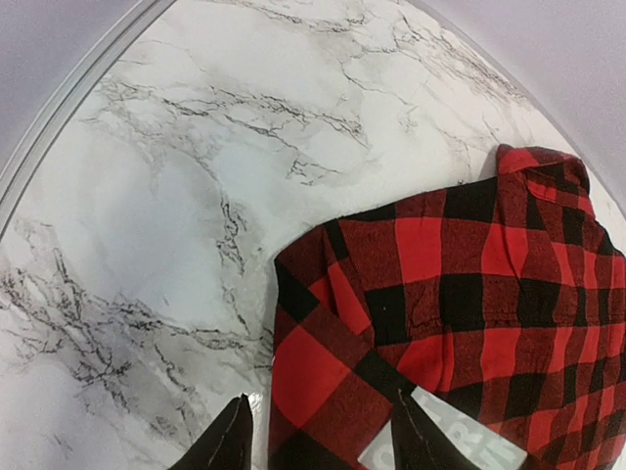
1. Which side of centre, right or left, is the only one the metal rail located at x=59, y=108 is present in?
left
2. Which side of the shirt located at x=421, y=264 do I nudge, left or right, so it ends up closer to the middle of the image?
right
